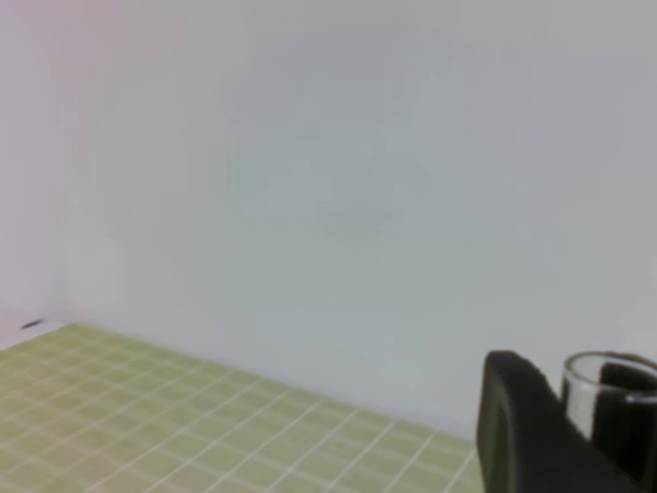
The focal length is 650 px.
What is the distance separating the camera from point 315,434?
707 mm

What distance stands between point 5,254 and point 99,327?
234 millimetres

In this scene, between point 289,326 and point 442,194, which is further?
point 289,326

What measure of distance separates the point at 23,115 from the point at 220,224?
0.394 metres

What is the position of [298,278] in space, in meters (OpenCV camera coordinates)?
(-0.036, 0.038, 0.786)

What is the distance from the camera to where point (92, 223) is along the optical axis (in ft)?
3.140

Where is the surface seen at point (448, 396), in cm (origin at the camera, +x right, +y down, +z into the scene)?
(13.2, 16.5, 71.8)

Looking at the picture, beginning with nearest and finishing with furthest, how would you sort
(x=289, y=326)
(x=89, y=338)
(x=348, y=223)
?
(x=348, y=223) → (x=289, y=326) → (x=89, y=338)

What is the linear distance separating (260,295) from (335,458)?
239mm

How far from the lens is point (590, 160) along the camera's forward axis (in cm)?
59.1

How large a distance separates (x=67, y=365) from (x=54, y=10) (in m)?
0.483

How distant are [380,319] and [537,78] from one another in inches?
11.84

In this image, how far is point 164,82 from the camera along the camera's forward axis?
0.830 m

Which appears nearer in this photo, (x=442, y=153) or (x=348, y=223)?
(x=442, y=153)

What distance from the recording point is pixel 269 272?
808 mm

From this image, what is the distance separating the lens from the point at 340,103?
2.329ft

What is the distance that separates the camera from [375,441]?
0.696 meters

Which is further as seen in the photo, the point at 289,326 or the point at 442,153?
the point at 289,326

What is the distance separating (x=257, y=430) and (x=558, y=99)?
1.480 ft

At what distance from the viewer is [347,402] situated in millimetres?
783

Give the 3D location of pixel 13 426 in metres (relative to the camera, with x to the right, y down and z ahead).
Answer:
(-0.343, 0.196, 0.706)

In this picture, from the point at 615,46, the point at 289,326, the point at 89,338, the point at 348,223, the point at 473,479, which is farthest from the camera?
the point at 89,338

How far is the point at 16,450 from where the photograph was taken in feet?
2.171
